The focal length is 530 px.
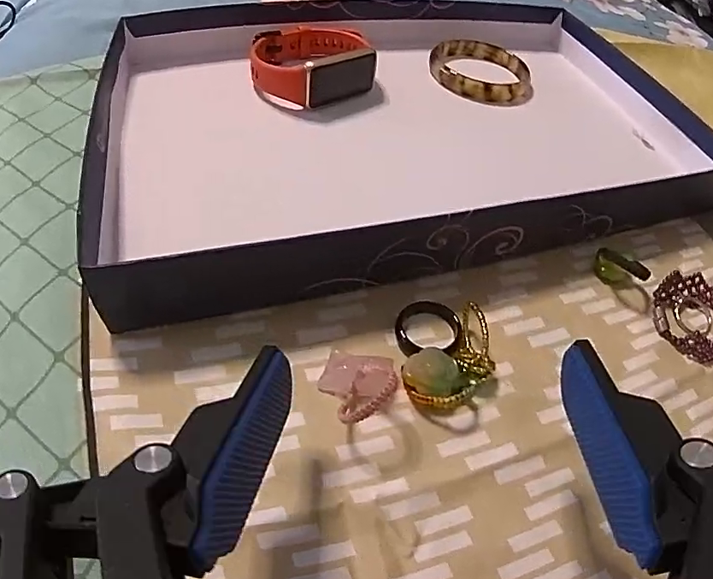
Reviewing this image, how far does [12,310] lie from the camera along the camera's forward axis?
0.161 meters

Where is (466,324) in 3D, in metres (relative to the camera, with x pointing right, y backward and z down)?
(0.037, -0.177, 0.012)

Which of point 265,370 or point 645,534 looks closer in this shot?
point 645,534

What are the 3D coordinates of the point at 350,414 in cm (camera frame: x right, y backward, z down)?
(-0.2, -15.5, 3.7)

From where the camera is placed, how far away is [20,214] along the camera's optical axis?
0.190 m

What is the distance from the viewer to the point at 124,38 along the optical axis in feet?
0.816

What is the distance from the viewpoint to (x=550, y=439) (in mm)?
153

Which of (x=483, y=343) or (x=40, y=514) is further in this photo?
(x=483, y=343)

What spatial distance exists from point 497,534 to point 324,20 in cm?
27.9

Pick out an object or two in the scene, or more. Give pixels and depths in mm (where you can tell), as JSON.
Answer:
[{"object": "patterned yellow-green cloth", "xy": [385, 564], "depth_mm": 127}, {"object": "mottled amber bangle", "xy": [480, 72]}, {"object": "black ring", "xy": [421, 327]}, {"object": "dark-red beaded band", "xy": [711, 320]}, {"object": "small green ring", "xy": [617, 265]}, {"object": "green stone", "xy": [440, 379], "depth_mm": 155}]

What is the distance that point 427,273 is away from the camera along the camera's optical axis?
18.7cm

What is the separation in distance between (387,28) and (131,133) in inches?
6.64

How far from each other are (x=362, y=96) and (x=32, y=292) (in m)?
0.187

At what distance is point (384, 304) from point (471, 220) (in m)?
0.042

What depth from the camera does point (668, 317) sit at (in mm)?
187

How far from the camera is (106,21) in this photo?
41.0 cm

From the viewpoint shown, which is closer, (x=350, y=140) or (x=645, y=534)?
(x=645, y=534)

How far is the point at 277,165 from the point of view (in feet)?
0.727
